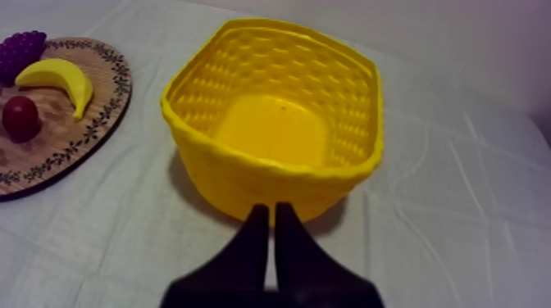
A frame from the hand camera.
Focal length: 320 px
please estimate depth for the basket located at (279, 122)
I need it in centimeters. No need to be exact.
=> The camera is 39 cm from the basket located at (279, 122).
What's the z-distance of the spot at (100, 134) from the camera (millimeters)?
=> Maybe 302 mm.
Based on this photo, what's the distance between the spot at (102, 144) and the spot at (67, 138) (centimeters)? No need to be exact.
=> Roughly 4 cm.
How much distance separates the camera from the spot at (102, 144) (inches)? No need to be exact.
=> About 12 in.
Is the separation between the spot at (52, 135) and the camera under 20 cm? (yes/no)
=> No.
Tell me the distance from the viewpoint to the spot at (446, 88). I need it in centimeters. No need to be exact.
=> 58 cm.
